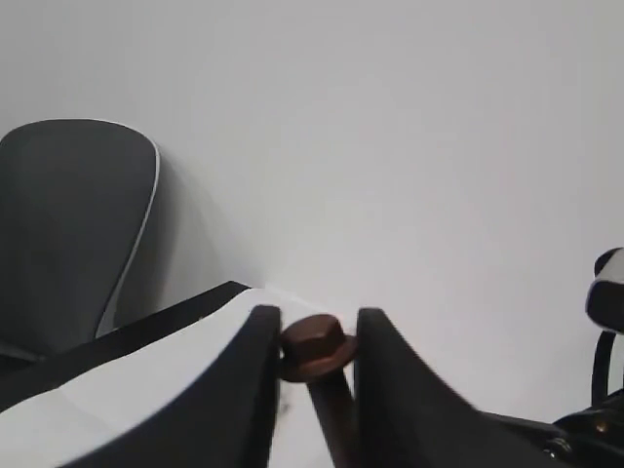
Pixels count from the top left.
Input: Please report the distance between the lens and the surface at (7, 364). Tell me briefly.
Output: In this image, the depth of the surface at (7, 364) is roughly 1082 mm.
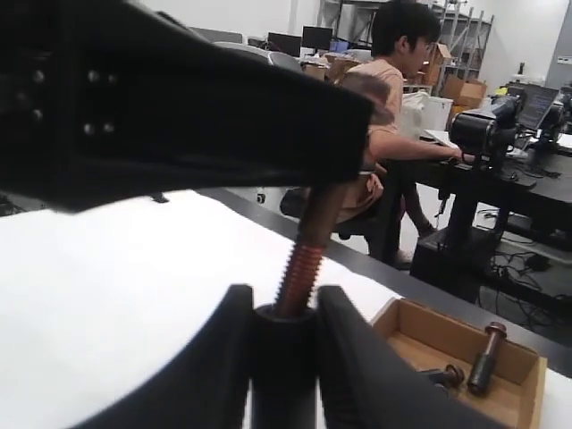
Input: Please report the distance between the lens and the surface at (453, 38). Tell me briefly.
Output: In this image, the depth of the surface at (453, 38) is roughly 5154 mm.
